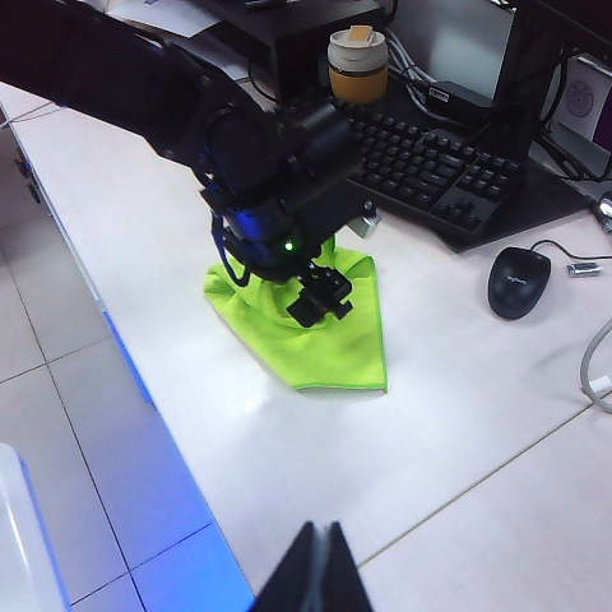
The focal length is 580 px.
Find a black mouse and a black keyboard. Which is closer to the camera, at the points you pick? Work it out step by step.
Black mouse: pixel (522, 270), depth ≈ 63.0 cm
Black keyboard: pixel (427, 177), depth ≈ 72.4 cm
Comparison: 63.0 < 72.4
Closer to the camera: black mouse
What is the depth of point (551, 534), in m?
0.471
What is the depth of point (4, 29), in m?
0.281
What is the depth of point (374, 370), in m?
0.564
